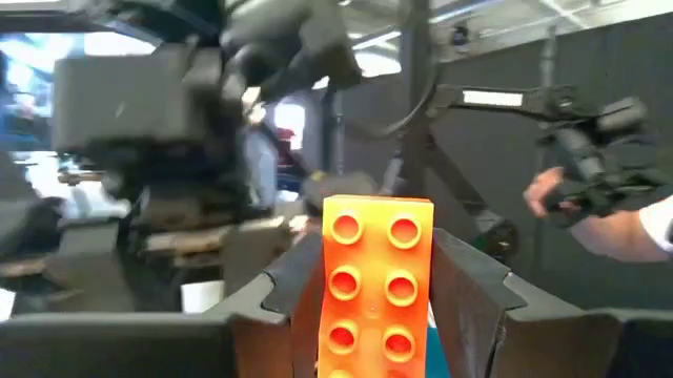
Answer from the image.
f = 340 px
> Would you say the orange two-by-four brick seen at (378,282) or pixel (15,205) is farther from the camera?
Pixel (15,205)
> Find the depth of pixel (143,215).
153 mm
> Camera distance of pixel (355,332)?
100 mm
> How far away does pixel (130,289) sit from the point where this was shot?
144 mm
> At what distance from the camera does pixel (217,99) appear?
125 mm
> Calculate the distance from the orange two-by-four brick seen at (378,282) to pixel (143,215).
114 mm
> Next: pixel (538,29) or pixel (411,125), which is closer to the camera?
Pixel (411,125)
